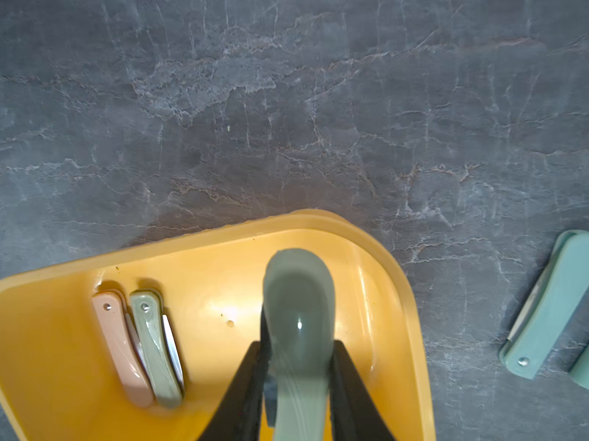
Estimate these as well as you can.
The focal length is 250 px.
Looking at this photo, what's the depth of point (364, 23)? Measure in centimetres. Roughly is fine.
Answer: 14
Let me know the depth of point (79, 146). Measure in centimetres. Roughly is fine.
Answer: 18
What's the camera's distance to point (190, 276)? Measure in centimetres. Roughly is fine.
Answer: 19
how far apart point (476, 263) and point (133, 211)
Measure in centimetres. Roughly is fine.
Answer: 25
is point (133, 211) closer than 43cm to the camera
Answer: yep
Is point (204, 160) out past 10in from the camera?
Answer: nope
